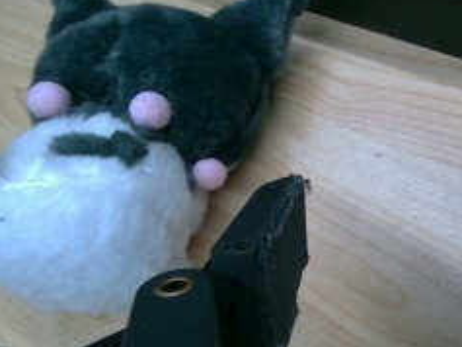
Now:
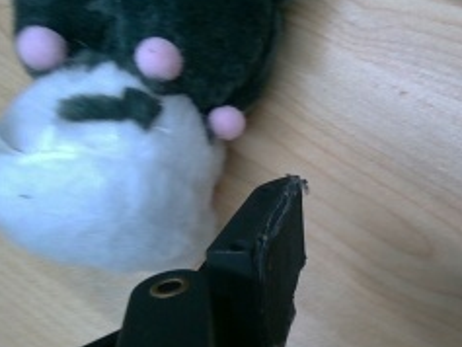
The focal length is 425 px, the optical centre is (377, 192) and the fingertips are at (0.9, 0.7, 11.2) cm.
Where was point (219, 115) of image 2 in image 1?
[202, 166]
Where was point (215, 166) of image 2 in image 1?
[194, 214]
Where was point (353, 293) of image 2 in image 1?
[323, 345]
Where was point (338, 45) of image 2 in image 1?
[321, 115]
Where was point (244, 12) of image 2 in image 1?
[233, 78]
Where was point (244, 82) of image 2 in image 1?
[229, 138]
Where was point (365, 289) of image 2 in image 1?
[335, 341]
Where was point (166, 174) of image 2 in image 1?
[141, 207]
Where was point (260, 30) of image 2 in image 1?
[247, 94]
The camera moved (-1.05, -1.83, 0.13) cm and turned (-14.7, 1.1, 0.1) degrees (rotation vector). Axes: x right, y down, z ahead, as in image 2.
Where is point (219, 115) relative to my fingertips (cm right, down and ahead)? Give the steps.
Match in image 1: (202, 166)
Lens distortion: small
Corrected for the turn = (202, 166) rotated by (14.7, -1.1, -0.1) degrees = (183, 52)
Shift in y = 52 - 115 = -63 px
Pixels from centre = 52 - 192 = -140 px
Depth = (focal length * move down - pixels from centre * move ahead) / shift = (425 * (-1.83) - (-140) * 0.13) / (-63) = (-777.75 - (-18.2)) / (-63) = -759.55 / (-63) = 12.1 cm
Right of the camera = (x - centre x) * depth / focal length = (219 - 377) * 12.1 / 425 = -4.5 cm
Down from the camera = (y - centre y) * depth / focal length = (115 - 192) * 12.1 / 425 = -2.2 cm
From the fingertips = (right, down, depth) - fingertips = (-4.5, -2.2, 12.1) - (0.9, 0.7, 11.2) = (-5.4, -2.9, 0.9) cm
Would the fingertips close on that exact spot? no
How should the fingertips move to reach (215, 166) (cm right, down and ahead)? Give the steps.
Match in image 1: (194, 214)
Lens distortion: small
Corrected for the turn = (194, 214) rotated by (14.7, -1.1, -0.1) degrees = (180, 104)
Shift in y = 104 - 166 = -62 px
Pixels from centre = 104 - 192 = -88 px
Depth = (focal length * move down - pixels from centre * move ahead) / shift = (425 * (-1.83) - (-88) * 0.13) / (-62) = (-777.75 - (-11.44)) / (-62) = -766.31 / (-62) = 12.4 cm
Right of the camera = (x - centre x) * depth / focal length = (215 - 377) * 12.4 / 425 = -4.7 cm
Down from the camera = (y - centre y) * depth / focal length = (166 - 192) * 12.4 / 425 = -0.8 cm
From the fingertips = (right, down, depth) - fingertips = (-4.7, -0.8, 12.4) - (0.9, 0.7, 11.2) = (-5.6, -1.5, 1.2) cm
Would the fingertips close on that exact spot? no
